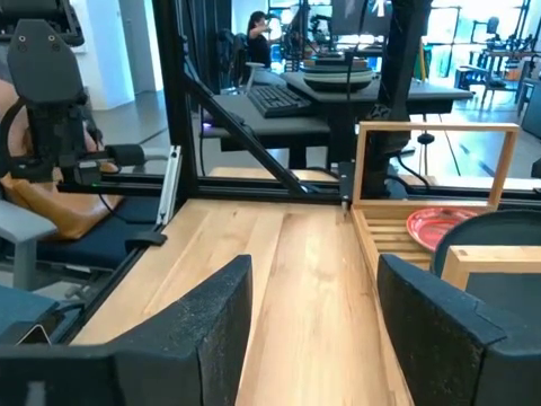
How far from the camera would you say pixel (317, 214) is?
66.7 centimeters.
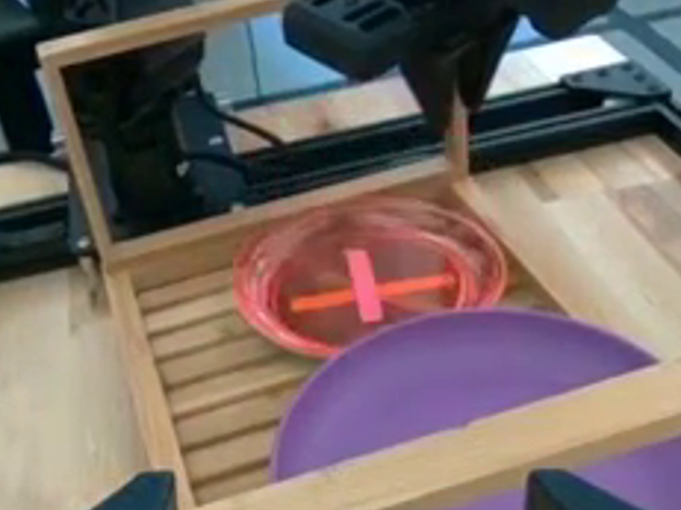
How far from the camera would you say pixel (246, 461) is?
48.7 centimeters.
